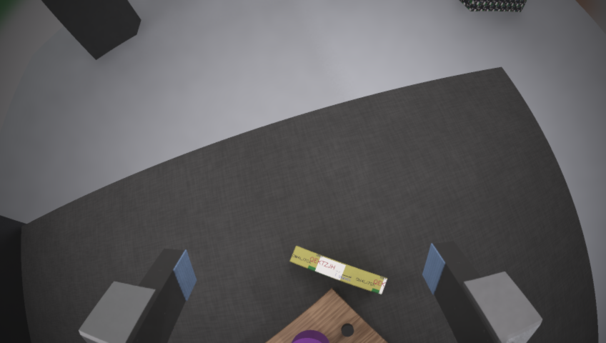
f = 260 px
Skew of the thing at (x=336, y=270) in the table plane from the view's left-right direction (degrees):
22°
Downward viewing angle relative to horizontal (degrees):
69°
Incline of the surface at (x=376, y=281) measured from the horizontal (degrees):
0°
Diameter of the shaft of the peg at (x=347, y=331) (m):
0.013 m
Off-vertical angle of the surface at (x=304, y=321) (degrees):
90°
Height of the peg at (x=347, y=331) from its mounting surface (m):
0.010 m
